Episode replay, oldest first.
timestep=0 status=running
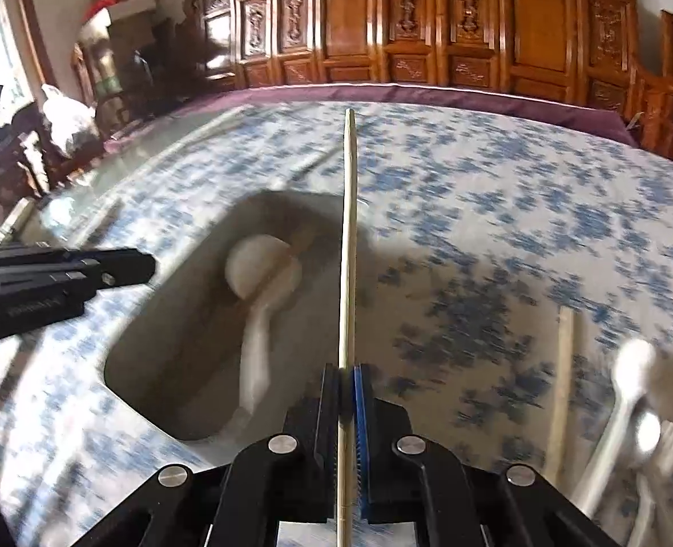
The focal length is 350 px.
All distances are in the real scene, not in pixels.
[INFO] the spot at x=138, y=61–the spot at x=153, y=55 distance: 0.09 meters
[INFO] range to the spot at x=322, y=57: 1.21 meters
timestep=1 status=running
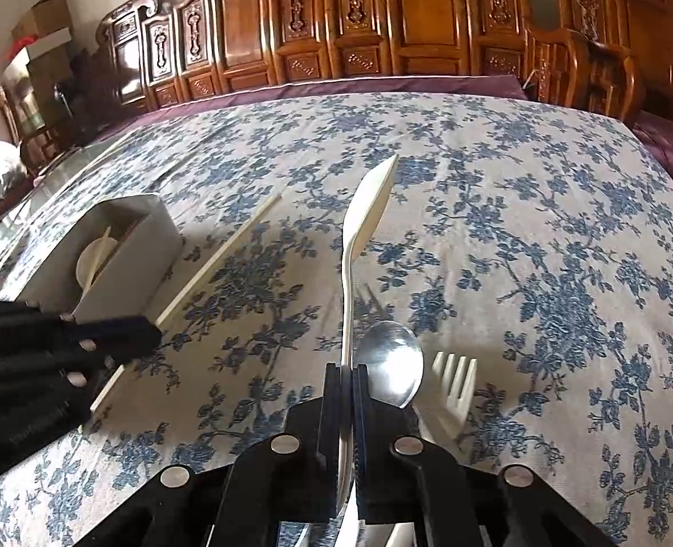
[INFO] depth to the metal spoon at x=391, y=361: 0.17 meters
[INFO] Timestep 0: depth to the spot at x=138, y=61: 1.30 meters
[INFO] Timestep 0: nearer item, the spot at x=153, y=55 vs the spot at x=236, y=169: the spot at x=236, y=169
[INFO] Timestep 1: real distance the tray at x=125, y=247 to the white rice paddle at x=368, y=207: 0.20 meters
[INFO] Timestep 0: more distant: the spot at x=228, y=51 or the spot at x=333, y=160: the spot at x=228, y=51
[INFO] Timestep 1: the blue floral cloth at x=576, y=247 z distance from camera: 0.23 meters
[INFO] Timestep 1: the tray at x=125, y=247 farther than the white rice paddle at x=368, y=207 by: 0.09 meters
